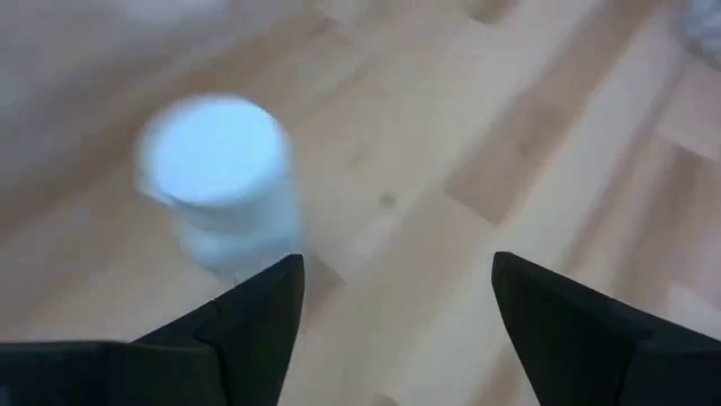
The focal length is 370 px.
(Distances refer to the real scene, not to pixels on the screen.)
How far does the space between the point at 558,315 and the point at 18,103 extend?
0.927ft

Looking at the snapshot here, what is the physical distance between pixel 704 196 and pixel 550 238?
0.111 metres

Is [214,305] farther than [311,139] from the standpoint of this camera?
No

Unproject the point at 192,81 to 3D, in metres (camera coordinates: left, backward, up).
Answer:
(0.108, -0.227, 0.078)

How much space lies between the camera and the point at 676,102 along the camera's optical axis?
25.9 centimetres

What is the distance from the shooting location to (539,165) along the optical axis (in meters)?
0.219

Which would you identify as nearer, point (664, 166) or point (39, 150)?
point (39, 150)

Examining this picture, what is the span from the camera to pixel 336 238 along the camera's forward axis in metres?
0.184

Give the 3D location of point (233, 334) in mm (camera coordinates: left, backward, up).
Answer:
(23, -63, -22)

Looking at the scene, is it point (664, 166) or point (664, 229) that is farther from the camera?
point (664, 166)

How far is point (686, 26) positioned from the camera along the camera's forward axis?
0.298 m

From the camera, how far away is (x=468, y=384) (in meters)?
0.156

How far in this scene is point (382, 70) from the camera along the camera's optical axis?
248 mm

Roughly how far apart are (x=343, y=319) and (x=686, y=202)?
21.5cm

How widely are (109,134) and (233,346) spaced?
7.63 inches

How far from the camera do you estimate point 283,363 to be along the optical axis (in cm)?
8.8

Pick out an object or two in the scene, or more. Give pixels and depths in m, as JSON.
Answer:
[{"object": "bottle", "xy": [220, 168], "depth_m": 0.106}]

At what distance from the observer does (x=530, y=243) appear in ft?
0.631
